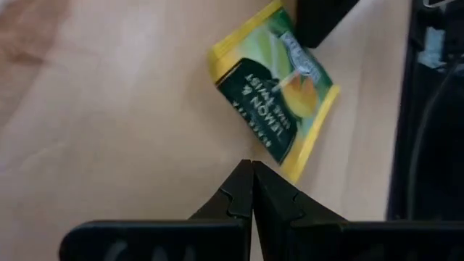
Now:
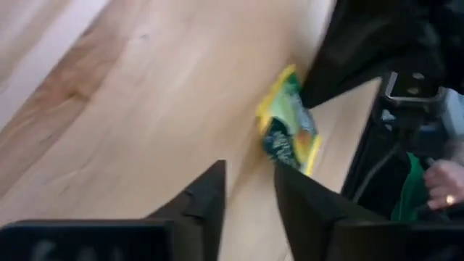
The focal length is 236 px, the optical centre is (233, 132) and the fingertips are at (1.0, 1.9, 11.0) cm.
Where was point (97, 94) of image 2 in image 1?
[50, 54]
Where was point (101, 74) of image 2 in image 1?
[49, 30]
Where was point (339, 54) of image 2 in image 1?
out of view
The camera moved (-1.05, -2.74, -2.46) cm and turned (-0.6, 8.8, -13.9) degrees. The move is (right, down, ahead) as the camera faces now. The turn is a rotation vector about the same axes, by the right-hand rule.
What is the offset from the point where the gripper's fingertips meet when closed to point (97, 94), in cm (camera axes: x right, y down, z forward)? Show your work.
Same point in image 1: (50, 54)
Lens distortion: small
Without the rotation = (50, 54) rotated by (0.6, -8.8, 13.9) degrees = (13, -13)
Disparity in y = -13 - 94 = -107 px
Pixels from centre = -13 - 132 = -145 px
Depth = (focal length · move down - pixels from centre · move ahead) / disparity = (236 · (-2.74) - (-145) · (-2.46)) / (-107) = (-646.64 - 356.7) / (-107) = -1003.34 / (-107) = 9.4 cm
Right of the camera = (x - centre x) · depth / focal length = (97 - 233) · 9.4 / 236 = -5.4 cm
Down from the camera = (y - centre y) · depth / focal length = (94 - 132) · 9.4 / 236 = -1.5 cm
Offset = (right, down, depth) - fingertips = (-5.4, -1.5, 9.4) - (1.0, 1.9, 11.0) = (-6.4, -3.4, -1.6) cm
If I closed now, would that point be between the fingertips? no
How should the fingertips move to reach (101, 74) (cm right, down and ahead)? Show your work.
Same point in image 1: (49, 30)
Lens distortion: small
Without the rotation = (49, 30) rotated by (0.6, -8.8, 13.9) degrees = (18, -40)
Disparity in y = -40 - 74 = -114 px
Pixels from centre = -40 - 132 = -172 px
Depth = (focal length · move down - pixels from centre · move ahead) / disparity = (236 · (-2.74) - (-172) · (-2.46)) / (-114) = (-646.64 - 423.12) / (-114) = -1069.76 / (-114) = 9.4 cm
Right of the camera = (x - centre x) · depth / focal length = (101 - 233) · 9.4 / 236 = -5.3 cm
Down from the camera = (y - centre y) · depth / focal length = (74 - 132) · 9.4 / 236 = -2.3 cm
Offset = (right, down, depth) - fingertips = (-5.3, -2.3, 9.4) - (1.0, 1.9, 11.0) = (-6.3, -4.2, -1.6) cm
If I closed now, would that point be between the fingertips? no
